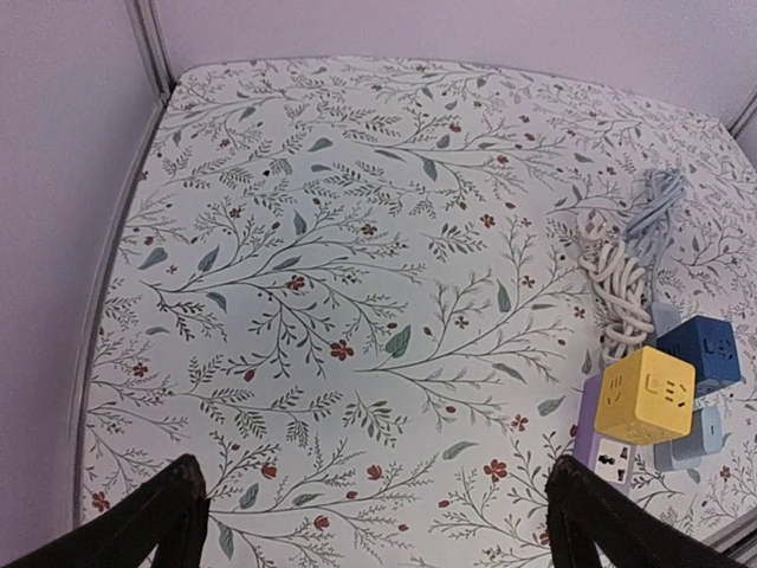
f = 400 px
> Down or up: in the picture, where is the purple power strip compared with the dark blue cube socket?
down
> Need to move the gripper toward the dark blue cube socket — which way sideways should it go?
right
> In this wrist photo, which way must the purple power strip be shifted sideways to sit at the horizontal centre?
left
